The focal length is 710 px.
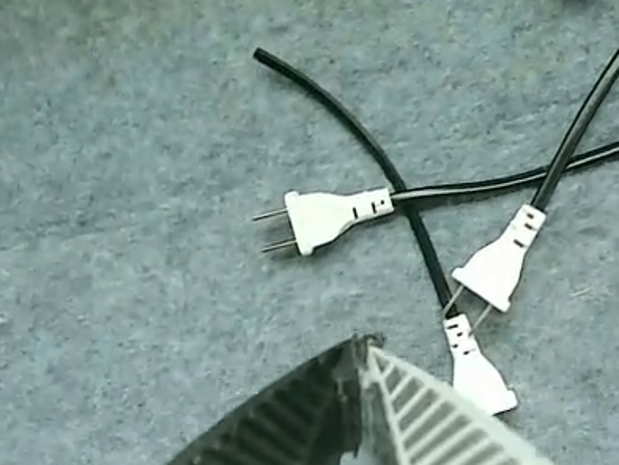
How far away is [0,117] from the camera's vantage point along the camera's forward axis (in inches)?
11.98

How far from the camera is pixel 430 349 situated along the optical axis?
26.9 cm

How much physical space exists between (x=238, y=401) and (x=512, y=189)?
13.6 cm

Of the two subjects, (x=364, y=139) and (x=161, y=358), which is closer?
(x=364, y=139)

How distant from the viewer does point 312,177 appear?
0.906ft

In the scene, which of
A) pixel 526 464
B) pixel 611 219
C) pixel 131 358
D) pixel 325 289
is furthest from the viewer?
pixel 131 358

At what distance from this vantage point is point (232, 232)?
28.4 cm

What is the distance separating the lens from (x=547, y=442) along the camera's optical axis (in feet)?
0.854

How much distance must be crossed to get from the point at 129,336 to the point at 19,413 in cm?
6.0

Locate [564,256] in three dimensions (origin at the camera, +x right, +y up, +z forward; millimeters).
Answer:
(94, -9, 256)

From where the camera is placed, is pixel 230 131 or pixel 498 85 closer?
pixel 498 85

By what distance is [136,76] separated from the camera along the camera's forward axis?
0.290 m

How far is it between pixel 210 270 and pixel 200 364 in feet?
0.126

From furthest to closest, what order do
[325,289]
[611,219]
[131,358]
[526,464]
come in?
[131,358], [325,289], [611,219], [526,464]

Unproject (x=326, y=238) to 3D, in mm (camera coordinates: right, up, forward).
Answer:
(6, -2, 265)

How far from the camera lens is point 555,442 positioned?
260 millimetres

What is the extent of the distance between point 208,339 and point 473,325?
105mm

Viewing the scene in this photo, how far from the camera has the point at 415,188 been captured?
26.3cm

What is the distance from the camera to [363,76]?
10.60 inches

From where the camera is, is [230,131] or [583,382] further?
[230,131]

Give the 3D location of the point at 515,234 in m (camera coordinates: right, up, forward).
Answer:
(0.074, 0.000, 0.251)

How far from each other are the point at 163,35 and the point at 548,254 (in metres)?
0.170

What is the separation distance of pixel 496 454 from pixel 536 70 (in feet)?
0.630
